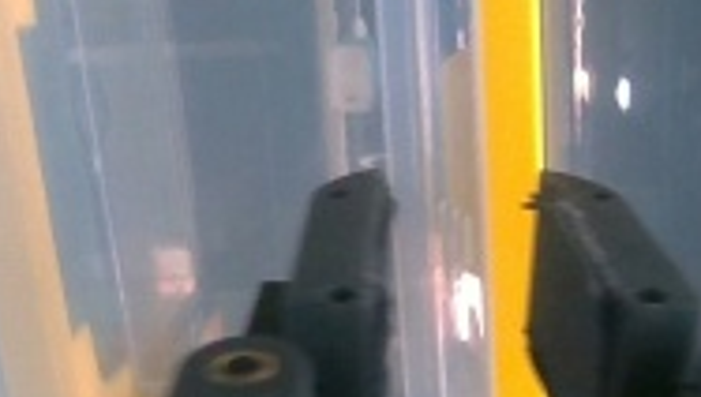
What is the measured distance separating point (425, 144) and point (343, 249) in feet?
0.119

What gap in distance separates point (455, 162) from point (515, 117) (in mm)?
14

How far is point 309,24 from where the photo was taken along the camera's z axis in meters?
0.191

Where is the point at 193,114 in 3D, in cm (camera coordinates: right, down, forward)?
(-3.7, -2.0, 19.9)

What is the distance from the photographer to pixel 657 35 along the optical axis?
0.205 meters

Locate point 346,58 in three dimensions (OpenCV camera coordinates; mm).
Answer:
(-1, -33, 191)

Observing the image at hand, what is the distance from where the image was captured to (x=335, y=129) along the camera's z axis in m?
0.197

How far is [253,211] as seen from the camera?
8.03 inches

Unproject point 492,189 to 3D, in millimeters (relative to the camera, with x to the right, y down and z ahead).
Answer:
(24, -2, 133)

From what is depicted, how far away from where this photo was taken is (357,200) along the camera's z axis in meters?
0.112

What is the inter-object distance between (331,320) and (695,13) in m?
0.161

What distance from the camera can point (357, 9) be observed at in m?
0.188

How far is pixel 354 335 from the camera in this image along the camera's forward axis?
81 mm

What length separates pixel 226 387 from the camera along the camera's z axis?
0.239ft

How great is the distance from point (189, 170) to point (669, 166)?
12.4 centimetres

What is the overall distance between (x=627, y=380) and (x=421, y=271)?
55 millimetres

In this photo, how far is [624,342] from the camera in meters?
0.078
